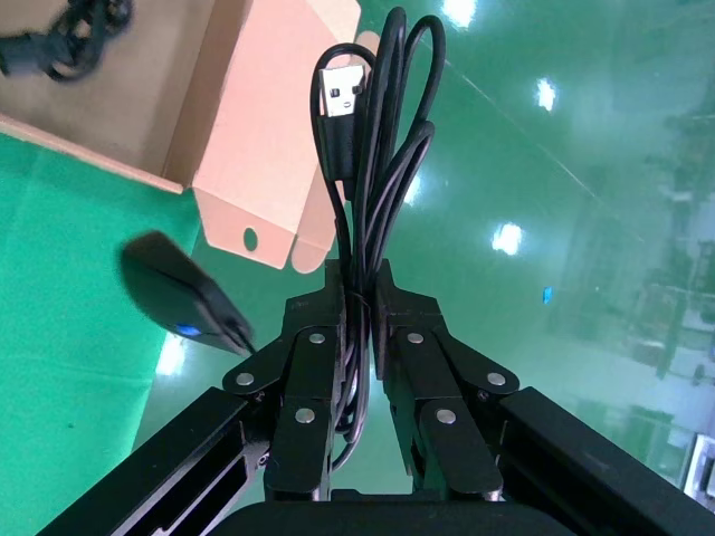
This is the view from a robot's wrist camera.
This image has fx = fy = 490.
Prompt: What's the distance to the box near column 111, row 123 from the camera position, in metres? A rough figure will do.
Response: The camera is 0.41 m from the box near column 111, row 123.

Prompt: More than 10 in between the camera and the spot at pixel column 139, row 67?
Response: yes

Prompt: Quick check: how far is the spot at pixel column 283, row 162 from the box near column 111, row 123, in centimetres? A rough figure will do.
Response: It's about 17 cm.

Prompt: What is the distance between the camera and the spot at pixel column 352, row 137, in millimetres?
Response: Looks like 134 mm.

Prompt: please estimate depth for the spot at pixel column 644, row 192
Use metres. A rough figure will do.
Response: The camera is 1.35 m from the spot at pixel column 644, row 192.

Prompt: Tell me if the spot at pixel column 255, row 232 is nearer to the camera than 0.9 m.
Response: yes

